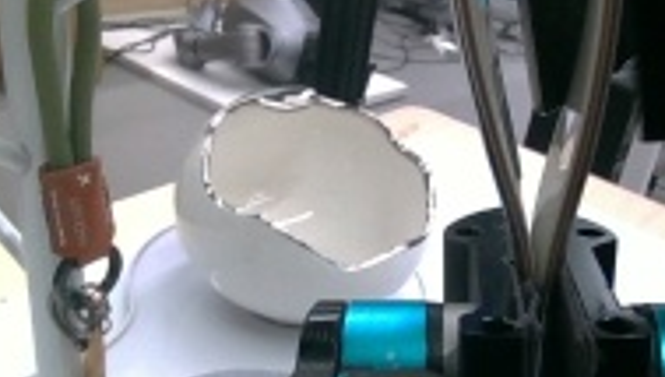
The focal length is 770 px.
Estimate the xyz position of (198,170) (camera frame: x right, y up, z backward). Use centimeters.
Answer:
(-6.0, 0.8, -37.0)

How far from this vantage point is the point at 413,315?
0.087 metres

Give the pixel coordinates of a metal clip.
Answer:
(533, 65)

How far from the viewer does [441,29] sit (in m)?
3.555

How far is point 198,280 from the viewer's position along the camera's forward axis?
0.435 metres

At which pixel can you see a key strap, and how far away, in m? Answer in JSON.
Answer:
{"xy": [75, 195], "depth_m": 0.271}

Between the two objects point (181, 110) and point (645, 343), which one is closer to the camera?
point (645, 343)

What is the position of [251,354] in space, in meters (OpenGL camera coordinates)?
(-0.039, -0.082, -0.384)

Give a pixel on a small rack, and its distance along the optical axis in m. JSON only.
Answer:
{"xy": [33, 82], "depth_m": 0.263}

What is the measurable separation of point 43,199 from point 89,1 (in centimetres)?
6.6

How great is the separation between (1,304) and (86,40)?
0.700 feet

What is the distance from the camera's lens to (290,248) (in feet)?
1.160

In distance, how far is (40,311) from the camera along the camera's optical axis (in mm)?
305

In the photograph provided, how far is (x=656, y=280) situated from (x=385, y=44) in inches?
108.88

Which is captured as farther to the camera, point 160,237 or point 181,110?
point 181,110

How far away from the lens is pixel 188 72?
8.339ft

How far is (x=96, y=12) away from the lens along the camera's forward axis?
0.261 meters

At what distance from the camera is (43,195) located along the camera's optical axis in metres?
0.270

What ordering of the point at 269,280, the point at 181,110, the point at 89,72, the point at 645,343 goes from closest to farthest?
the point at 645,343 < the point at 89,72 < the point at 269,280 < the point at 181,110

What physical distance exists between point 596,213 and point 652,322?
0.581 m
